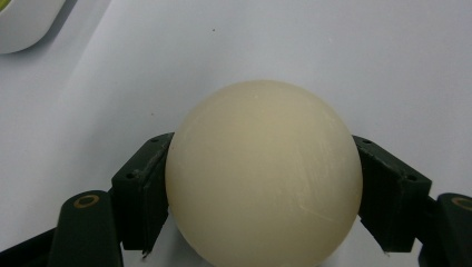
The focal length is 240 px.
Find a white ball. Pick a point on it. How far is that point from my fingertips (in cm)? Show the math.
Where the fingertips would meet: at (256, 149), depth ≈ 11.4 cm
White ball: at (264, 171), depth ≈ 6.9 cm
Forward = object depth - fingertip depth = 6.9 - 11.4 = -4.5 cm
Right of the fingertips ≈ -0.1 cm
Down from the fingertips ≈ 0.4 cm
Straight-line distance = sqrt(forward^2 + right^2 + down^2) = sqrt((-4.5)^2 + (-0.1)^2 + 0.4^2) = 4.5 cm
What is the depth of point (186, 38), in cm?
12.2
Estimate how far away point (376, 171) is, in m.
0.074
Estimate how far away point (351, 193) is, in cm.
7.3
